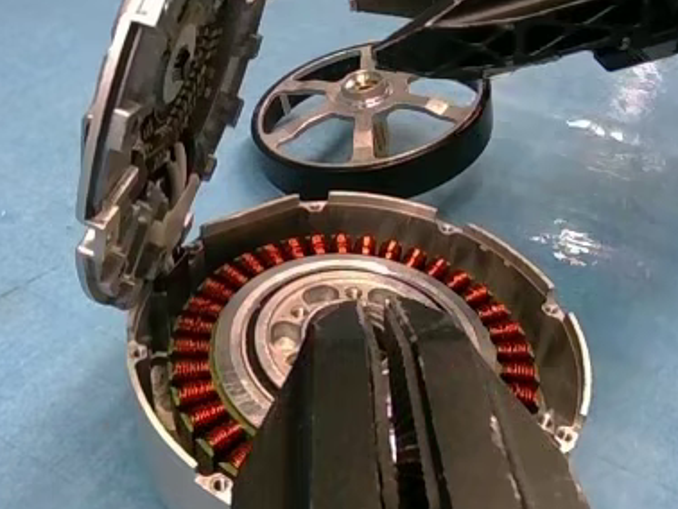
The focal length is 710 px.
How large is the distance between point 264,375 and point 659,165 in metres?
0.209

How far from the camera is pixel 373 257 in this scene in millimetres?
179

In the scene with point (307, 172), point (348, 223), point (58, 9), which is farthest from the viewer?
point (58, 9)

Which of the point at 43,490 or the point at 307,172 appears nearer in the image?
the point at 43,490

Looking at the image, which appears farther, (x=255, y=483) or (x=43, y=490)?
(x=43, y=490)

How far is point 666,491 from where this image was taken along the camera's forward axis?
166 mm

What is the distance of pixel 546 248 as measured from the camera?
233mm

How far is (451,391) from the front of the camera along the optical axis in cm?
7.6

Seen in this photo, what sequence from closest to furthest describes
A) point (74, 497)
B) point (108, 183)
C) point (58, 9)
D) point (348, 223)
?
point (108, 183) → point (74, 497) → point (348, 223) → point (58, 9)

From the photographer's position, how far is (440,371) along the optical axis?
0.260 ft

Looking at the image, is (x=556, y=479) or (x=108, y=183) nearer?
(x=556, y=479)

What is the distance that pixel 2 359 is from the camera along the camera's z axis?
0.174 m

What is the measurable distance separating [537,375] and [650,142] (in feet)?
0.610

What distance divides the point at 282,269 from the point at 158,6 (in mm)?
88

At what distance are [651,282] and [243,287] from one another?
0.135 meters

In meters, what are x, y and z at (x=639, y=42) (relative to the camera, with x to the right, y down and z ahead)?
(0.085, -0.060, 0.201)

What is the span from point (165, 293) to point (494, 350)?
0.073 m

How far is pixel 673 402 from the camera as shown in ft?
0.615

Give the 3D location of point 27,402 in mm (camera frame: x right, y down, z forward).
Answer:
(-73, 35, 165)

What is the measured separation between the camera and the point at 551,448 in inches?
2.77

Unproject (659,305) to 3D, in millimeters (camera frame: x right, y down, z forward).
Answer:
(96, 16, 216)

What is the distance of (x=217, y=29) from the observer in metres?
0.146

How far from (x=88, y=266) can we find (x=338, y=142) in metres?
0.174
